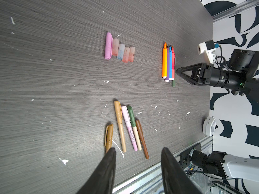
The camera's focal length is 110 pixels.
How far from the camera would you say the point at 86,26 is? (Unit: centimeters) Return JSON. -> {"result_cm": 24.2}
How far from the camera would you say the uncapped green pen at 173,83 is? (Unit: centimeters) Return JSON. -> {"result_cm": 42.8}
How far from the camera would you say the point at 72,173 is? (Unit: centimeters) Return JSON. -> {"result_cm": 24.7}
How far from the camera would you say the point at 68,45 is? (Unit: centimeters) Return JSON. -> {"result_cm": 22.6}
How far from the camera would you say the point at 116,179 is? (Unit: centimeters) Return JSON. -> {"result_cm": 30.9}
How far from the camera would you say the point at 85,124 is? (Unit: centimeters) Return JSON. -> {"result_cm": 25.5}
